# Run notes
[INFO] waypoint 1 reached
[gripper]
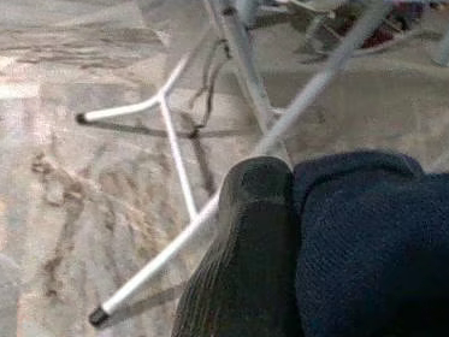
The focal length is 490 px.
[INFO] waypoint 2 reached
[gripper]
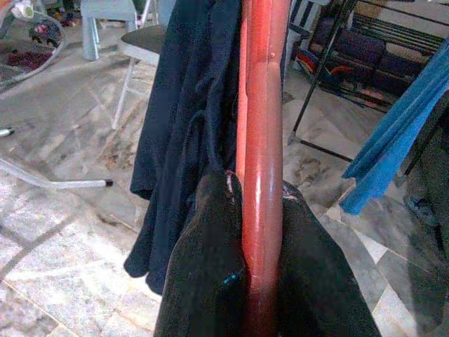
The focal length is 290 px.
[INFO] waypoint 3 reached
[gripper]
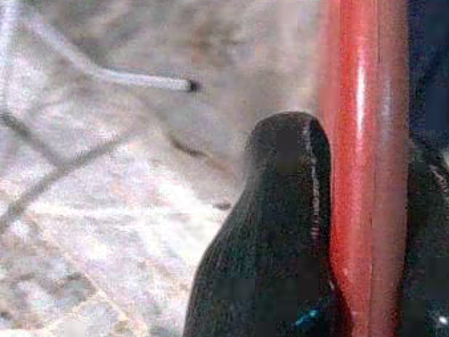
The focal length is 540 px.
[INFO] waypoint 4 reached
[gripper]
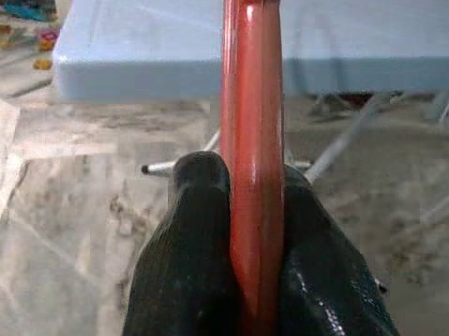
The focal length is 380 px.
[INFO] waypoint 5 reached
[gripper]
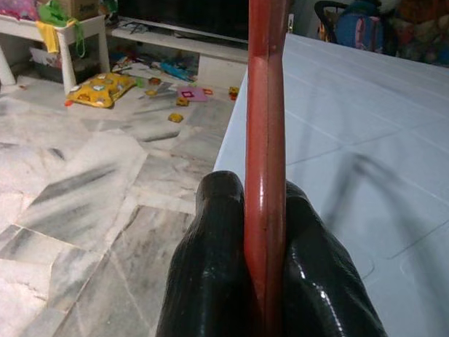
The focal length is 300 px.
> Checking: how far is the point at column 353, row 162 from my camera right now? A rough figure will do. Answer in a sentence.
Measured from the camera, the point at column 353, row 162 is 0.30 m away.
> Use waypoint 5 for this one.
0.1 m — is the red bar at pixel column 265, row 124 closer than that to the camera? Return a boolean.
true
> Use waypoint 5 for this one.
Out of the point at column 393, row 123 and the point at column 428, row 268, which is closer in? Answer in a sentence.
Of the point at column 428, row 268 and the point at column 393, row 123, the one nearer the lens is the point at column 428, row 268.
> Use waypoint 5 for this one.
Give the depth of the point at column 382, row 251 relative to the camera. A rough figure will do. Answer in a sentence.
The point at column 382, row 251 has a depth from the camera of 0.21 m.
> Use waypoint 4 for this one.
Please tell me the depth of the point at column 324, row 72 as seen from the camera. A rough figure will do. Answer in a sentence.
The image puts the point at column 324, row 72 at a depth of 0.36 m.
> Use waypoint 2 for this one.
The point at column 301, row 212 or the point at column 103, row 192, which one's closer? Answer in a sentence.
Looking at the point at column 103, row 192 and the point at column 301, row 212, the camera sits closer to the point at column 301, row 212.
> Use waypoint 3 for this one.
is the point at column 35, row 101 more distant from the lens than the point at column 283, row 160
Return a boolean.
true
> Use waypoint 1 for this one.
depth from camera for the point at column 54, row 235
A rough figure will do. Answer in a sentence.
The point at column 54, row 235 lies at roughly 1.00 m from the camera.
